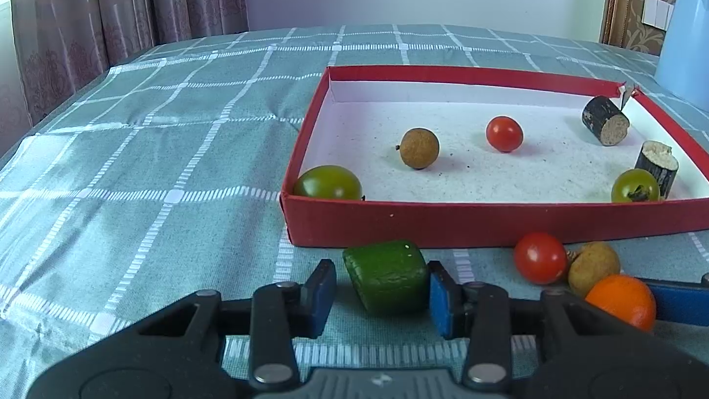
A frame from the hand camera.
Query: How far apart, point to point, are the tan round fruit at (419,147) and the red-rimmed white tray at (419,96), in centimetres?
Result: 11.0
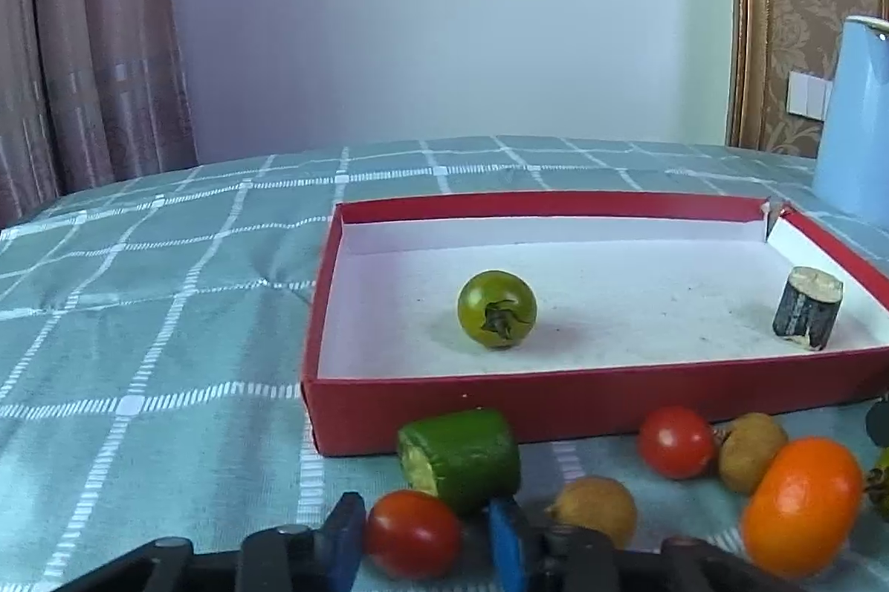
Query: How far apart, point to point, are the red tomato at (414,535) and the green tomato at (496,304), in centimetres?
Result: 11.7
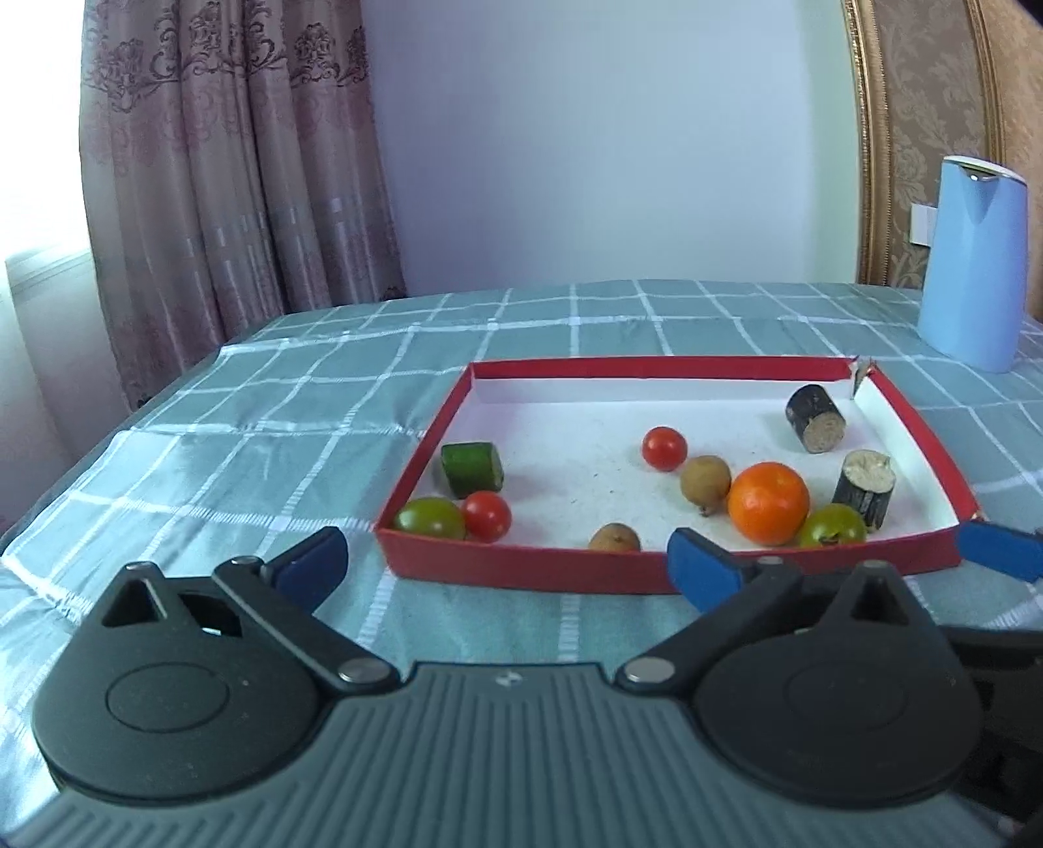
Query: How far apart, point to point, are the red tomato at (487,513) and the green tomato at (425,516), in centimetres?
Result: 3.2
